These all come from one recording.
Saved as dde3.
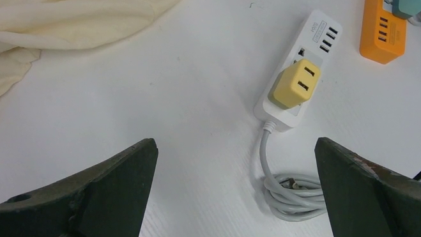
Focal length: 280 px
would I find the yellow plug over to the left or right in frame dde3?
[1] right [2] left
1

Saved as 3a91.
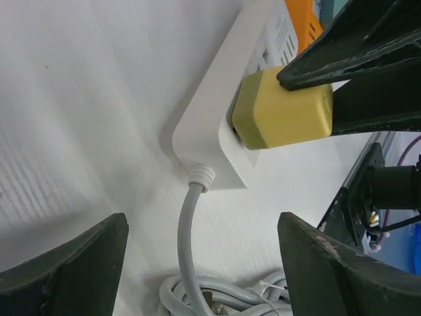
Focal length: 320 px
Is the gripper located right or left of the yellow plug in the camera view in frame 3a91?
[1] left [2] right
1

